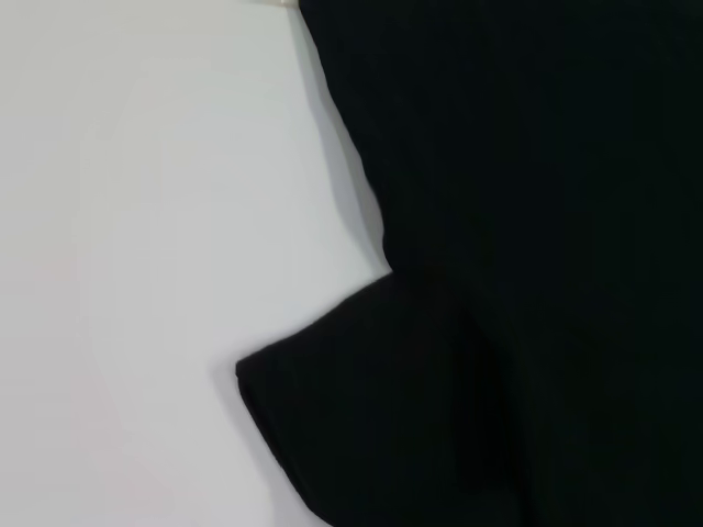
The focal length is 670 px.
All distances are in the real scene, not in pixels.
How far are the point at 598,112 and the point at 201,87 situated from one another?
214 millimetres

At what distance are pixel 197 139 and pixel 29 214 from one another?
0.231 feet

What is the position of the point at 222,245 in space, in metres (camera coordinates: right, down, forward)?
(-0.045, -0.008, 0.245)

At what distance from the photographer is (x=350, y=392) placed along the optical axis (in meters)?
0.23

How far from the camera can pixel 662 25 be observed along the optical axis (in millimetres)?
441

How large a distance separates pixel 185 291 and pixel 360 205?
85mm

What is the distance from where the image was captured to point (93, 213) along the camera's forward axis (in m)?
0.23

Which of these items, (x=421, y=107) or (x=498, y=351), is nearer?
(x=498, y=351)

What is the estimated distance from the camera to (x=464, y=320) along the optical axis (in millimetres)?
264

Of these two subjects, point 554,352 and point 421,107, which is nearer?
point 554,352

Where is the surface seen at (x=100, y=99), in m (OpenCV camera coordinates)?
(-0.094, -0.065, 0.260)

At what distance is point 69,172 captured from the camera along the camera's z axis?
23.9 cm

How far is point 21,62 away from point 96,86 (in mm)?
28

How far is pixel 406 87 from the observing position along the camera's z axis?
0.32m

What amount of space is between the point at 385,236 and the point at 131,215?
9.9 centimetres

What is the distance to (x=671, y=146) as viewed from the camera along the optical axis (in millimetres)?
371

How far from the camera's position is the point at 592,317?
0.927ft

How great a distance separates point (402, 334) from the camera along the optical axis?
0.25 meters

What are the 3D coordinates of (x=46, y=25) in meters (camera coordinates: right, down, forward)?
(-0.119, -0.097, 0.271)

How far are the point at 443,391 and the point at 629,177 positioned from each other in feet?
0.57

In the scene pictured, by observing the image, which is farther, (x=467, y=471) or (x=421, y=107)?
(x=421, y=107)
